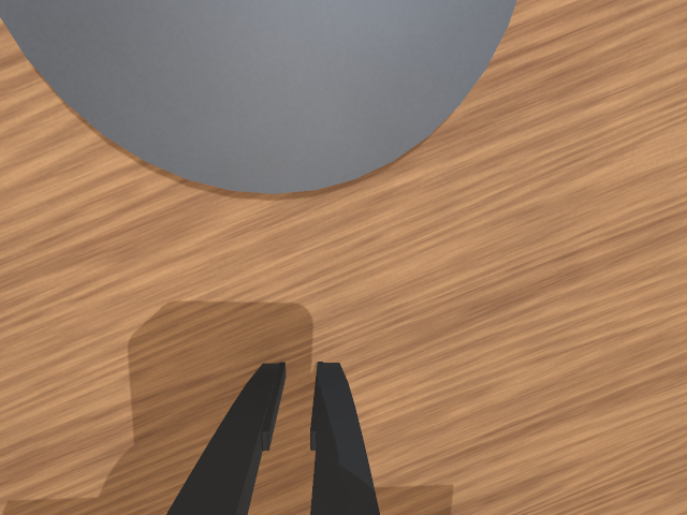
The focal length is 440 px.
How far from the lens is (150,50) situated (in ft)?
0.27

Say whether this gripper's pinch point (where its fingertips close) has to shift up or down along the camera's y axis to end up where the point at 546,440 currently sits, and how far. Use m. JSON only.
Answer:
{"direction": "down", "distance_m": 0.025}

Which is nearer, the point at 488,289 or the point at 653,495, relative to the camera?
the point at 488,289

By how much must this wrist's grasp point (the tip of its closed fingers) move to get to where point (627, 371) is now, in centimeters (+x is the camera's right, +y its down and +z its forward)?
(8.9, 0.4, 1.4)

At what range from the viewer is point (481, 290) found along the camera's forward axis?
0.11 meters

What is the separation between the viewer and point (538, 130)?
0.10 m

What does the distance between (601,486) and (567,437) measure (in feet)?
0.08

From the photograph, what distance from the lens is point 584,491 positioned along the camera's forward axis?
13.4 cm

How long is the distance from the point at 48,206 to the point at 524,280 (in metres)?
0.11

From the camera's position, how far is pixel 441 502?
0.423 ft

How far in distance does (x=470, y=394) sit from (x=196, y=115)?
95mm

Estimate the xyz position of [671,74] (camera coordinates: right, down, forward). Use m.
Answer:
(0.073, -0.041, 0.099)

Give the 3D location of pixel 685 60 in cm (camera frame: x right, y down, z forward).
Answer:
(7.6, -4.4, 9.8)

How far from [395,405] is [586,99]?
3.39 inches

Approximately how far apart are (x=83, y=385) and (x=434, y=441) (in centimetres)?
9.1

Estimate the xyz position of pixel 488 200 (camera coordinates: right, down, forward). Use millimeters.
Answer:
(34, -13, 103)

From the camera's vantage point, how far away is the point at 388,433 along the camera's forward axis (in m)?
0.12

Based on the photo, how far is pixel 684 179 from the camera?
0.11 metres

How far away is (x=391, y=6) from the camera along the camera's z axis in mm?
85

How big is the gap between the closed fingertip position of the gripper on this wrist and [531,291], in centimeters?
6.1

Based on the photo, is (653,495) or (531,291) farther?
(653,495)

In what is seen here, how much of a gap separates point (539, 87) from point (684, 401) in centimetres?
10.1

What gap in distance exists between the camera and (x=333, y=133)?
90 millimetres
